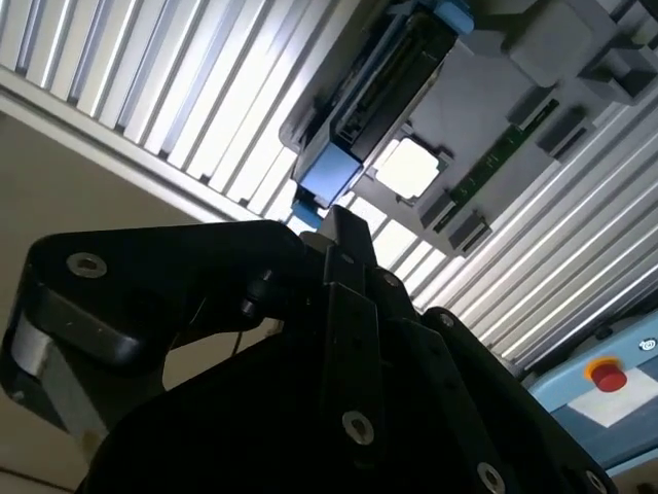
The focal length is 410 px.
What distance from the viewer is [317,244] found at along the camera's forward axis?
0.128 metres

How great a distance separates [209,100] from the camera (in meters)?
0.330

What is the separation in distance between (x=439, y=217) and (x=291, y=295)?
26.6 centimetres

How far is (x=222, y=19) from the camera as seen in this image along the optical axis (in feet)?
0.988

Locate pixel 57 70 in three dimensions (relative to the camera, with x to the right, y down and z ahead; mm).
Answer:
(-216, -140, 320)

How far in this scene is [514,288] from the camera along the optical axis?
0.422 m

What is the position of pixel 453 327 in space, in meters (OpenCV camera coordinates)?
(0.035, 0.023, 0.112)

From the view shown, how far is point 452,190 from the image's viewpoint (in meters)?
0.358

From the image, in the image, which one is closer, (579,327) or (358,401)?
(358,401)

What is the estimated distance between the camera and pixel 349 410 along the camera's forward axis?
0.221 feet

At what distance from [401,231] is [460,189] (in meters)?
0.067

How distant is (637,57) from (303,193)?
0.879 ft

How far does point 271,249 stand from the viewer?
0.107m

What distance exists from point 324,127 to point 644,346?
0.410 metres

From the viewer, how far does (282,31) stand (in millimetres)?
305

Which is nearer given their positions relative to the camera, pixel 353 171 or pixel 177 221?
pixel 353 171

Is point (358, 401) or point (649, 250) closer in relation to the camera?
point (358, 401)

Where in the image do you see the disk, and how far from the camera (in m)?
[386,78], 0.180 m
